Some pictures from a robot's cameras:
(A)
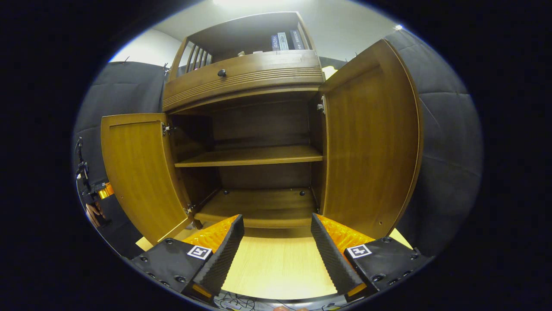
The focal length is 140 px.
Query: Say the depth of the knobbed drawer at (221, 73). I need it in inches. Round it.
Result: About 13 in.
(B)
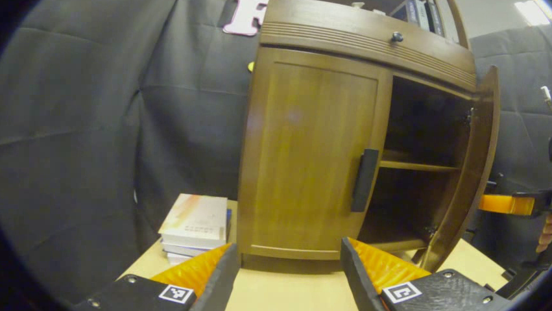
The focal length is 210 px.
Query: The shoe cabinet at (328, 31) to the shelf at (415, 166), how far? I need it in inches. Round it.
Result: About 16 in.
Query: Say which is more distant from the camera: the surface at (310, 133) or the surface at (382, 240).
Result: The surface at (382, 240).
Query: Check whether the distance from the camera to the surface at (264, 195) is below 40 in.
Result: Yes.
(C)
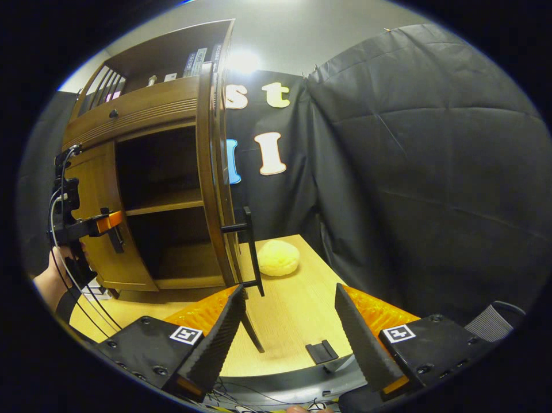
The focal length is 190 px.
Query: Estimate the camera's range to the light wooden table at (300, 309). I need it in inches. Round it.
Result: About 20 in.
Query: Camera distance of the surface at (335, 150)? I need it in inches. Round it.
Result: About 42 in.
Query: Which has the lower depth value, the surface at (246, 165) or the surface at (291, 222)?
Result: The surface at (246, 165).
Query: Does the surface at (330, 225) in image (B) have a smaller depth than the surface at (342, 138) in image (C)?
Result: Yes.
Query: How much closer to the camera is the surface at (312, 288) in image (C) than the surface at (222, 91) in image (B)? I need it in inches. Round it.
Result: 13 in.
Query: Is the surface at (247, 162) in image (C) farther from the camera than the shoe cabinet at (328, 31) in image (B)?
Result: Yes.
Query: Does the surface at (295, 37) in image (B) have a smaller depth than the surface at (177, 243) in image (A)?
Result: No.
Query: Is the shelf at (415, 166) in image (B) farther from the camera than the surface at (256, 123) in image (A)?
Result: No.
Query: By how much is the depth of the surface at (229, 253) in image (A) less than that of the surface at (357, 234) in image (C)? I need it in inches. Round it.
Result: 37 in.
